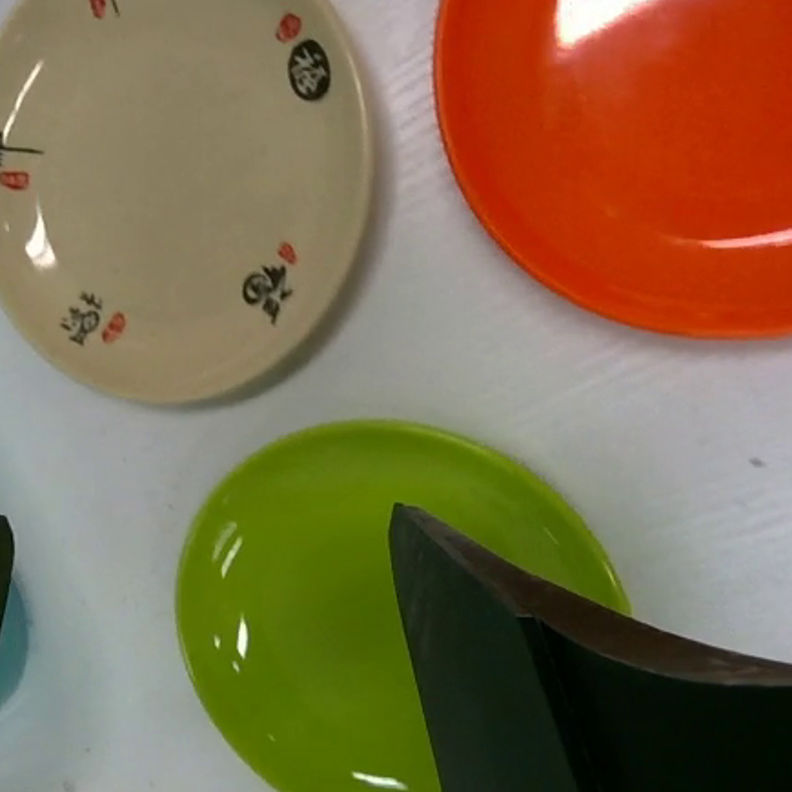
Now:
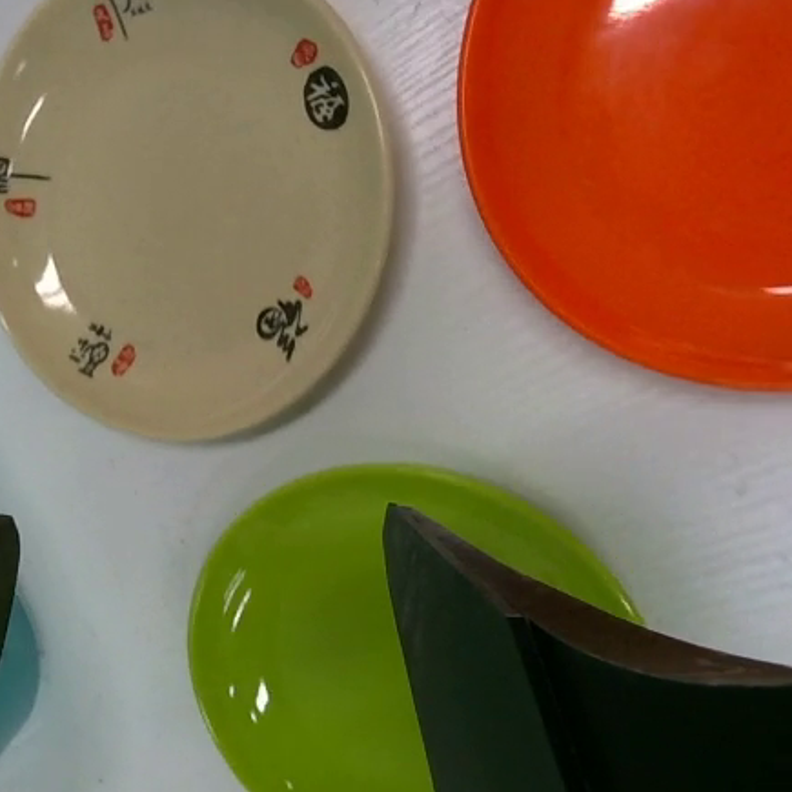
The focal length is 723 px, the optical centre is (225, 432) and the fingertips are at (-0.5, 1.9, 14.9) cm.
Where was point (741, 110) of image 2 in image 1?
[702, 92]
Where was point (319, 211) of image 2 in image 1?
[302, 179]
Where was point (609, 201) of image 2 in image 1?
[579, 172]
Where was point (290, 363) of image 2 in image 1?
[275, 326]
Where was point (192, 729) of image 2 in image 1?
[179, 693]
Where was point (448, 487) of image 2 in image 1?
[427, 440]
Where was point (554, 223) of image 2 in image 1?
[527, 190]
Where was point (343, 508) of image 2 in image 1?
[327, 465]
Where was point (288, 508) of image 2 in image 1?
[274, 468]
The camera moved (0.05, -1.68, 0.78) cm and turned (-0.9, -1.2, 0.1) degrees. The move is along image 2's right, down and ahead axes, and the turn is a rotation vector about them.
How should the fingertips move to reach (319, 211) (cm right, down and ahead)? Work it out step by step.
In image 1: (302, 179)
Lens distortion: small
Corrected for the turn = (302, 179) rotated by (0.9, 1.2, -0.1) degrees = (317, 165)
Shift in y = 165 - 211 = -46 px
Pixels from centre = 165 - 432 = -267 px
Depth = (focal length · move down - pixels from centre · move ahead) / shift = (723 · (-1.68) - (-267) · 0.78) / (-46) = (-1214.64 - (-208.26)) / (-46) = -1006.38 / (-46) = 21.9 cm
Right of the camera = (x - centre x) · depth / focal length = (319 - 225) · 21.9 / 723 = 2.8 cm
Down from the camera = (y - centre y) · depth / focal length = (211 - 432) · 21.9 / 723 = -6.7 cm
Offset = (right, down, depth) - fingertips = (2.8, -6.7, 21.9) - (-0.5, 1.9, 14.9) = (3.3, -8.6, 7.0) cm
Between the fingers? no
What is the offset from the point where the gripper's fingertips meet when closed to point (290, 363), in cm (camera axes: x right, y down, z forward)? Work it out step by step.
In image 1: (275, 326)
Lens distortion: small
Corrected for the turn = (275, 326) rotated by (0.9, 1.2, -0.1) degrees = (290, 314)
Shift in y = 314 - 363 = -49 px
Pixels from centre = 314 - 432 = -118 px
Depth = (focal length · move down - pixels from centre · move ahead) / shift = (723 · (-1.68) - (-118) · 0.78) / (-49) = (-1214.64 - (-92.04)) / (-49) = -1122.6 / (-49) = 22.9 cm
Right of the camera = (x - centre x) · depth / focal length = (290 - 225) · 22.9 / 723 = 2.1 cm
Down from the camera = (y - centre y) · depth / focal length = (363 - 432) · 22.9 / 723 = -2.2 cm
Offset = (right, down, depth) - fingertips = (2.1, -2.2, 22.9) - (-0.5, 1.9, 14.9) = (2.6, -4.1, 8.0) cm
Between the fingers? no
